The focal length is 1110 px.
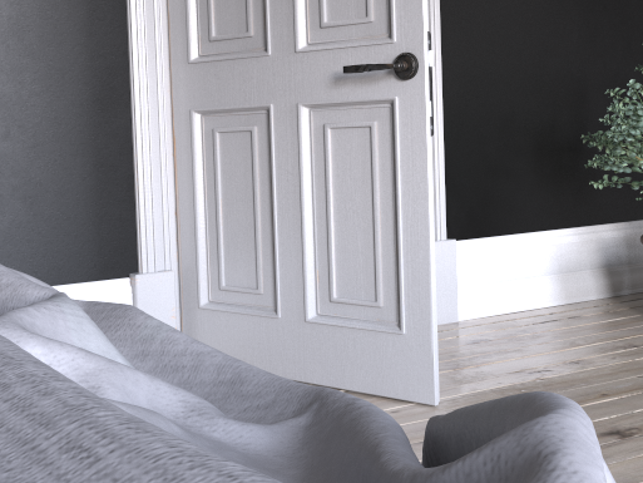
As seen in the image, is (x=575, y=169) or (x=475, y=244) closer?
(x=475, y=244)

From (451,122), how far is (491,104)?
231mm

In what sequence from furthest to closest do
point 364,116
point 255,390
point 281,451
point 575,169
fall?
point 575,169, point 364,116, point 255,390, point 281,451

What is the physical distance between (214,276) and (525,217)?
1.65 meters

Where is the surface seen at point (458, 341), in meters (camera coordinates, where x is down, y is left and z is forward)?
(0.37, -0.50, 4.26)

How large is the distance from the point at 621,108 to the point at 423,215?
163 cm

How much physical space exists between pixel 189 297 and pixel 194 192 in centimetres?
38

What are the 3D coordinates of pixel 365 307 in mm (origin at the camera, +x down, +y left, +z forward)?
(202, -131, 3451)

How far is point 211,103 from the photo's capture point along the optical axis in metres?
3.76

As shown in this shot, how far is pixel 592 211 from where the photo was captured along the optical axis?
16.9ft

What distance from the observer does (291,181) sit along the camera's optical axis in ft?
11.7

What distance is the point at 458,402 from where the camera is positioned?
3.36m

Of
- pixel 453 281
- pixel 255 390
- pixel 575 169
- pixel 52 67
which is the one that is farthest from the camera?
pixel 575 169

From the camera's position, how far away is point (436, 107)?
456 cm

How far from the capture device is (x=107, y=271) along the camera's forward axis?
379 centimetres

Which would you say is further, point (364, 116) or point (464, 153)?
point (464, 153)

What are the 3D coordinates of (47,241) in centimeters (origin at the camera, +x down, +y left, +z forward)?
(0, 92, 366)

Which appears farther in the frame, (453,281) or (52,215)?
(453,281)

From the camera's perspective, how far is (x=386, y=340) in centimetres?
339

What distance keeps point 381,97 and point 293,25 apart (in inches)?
16.1

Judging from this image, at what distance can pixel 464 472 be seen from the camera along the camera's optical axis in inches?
19.4

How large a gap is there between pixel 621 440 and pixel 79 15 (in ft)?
7.01

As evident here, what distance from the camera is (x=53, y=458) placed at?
0.48 metres
